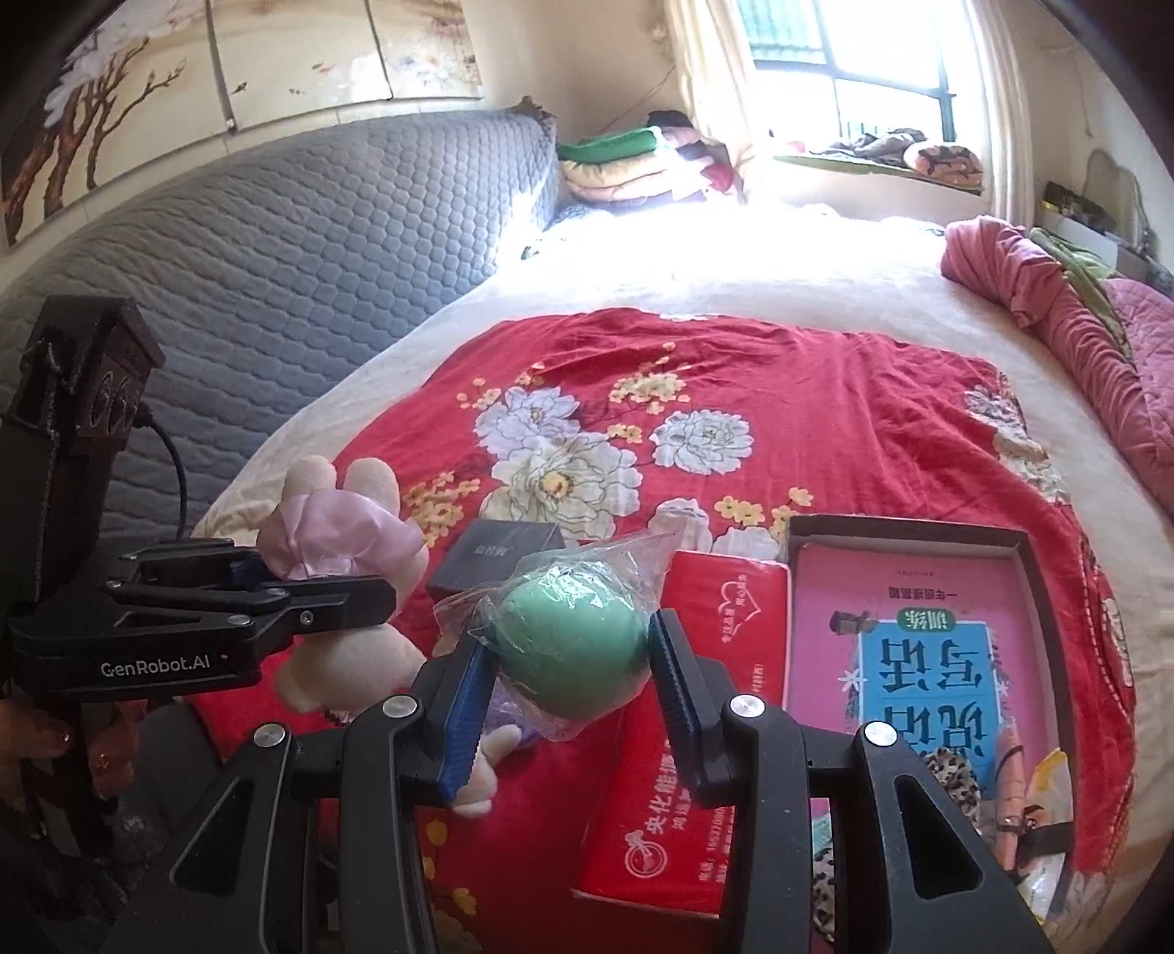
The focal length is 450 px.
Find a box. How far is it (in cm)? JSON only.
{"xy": [483, 558], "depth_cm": 30.3}
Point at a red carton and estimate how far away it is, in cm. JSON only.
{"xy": [658, 853], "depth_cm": 13.4}
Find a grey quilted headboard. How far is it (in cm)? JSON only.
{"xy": [271, 269], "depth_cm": 61.7}
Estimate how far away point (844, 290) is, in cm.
68.6
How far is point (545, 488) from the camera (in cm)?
42.7
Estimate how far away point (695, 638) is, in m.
0.20
